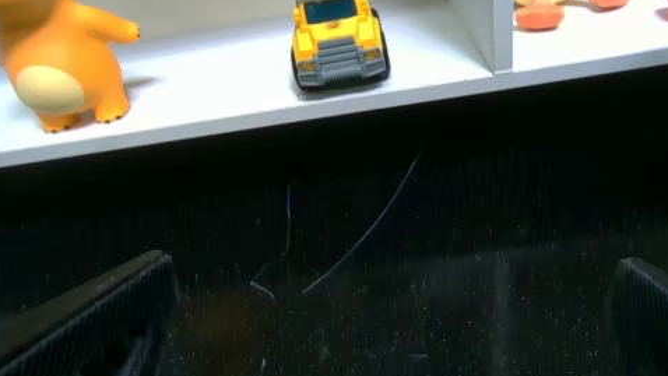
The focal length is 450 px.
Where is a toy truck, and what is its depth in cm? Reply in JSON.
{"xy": [338, 52], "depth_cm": 28.4}
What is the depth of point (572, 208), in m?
0.313
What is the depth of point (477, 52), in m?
0.326
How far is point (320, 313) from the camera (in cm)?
27.4
